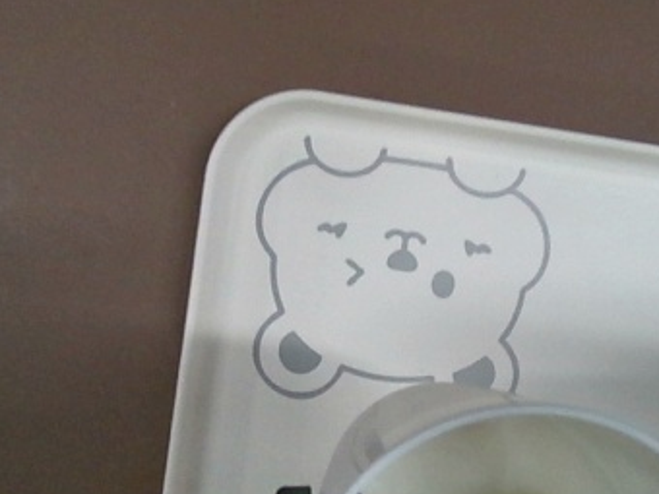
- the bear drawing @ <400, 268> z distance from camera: 0.262 metres
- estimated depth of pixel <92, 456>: 0.259 metres
